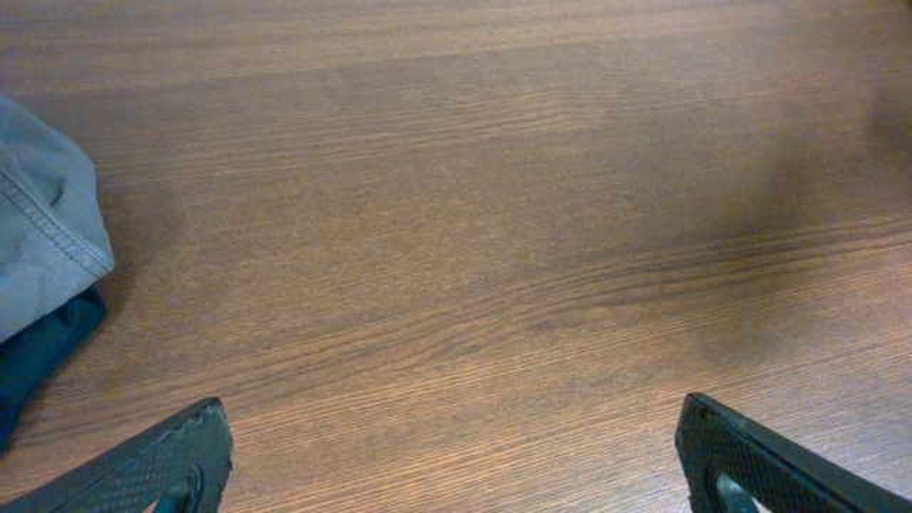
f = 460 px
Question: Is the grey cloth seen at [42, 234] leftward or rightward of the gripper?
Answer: Left

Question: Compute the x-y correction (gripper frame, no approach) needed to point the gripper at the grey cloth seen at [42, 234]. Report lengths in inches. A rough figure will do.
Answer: 9 inches left / 1 inch down

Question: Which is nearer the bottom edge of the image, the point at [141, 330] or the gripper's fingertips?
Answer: The gripper's fingertips

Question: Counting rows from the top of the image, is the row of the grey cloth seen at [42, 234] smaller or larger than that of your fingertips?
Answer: Smaller

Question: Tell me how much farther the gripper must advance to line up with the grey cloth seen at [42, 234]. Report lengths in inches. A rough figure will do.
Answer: 6 inches

